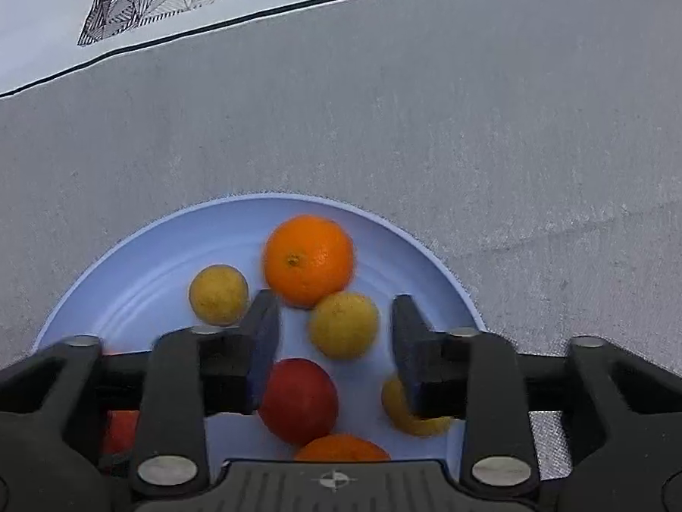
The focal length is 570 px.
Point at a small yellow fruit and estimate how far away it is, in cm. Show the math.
Position in the image: (343, 325)
Edge pixels: (343, 291), (343, 360)
Size in the image = 360 − 291 = 69 px
Actual size ≈ 2.8 cm
Depth = focal length × actual size / size in the image = 570 × 2.8 / 69 = 23.1 cm
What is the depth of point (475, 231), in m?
0.251
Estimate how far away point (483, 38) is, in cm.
32.7
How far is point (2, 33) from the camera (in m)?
0.444
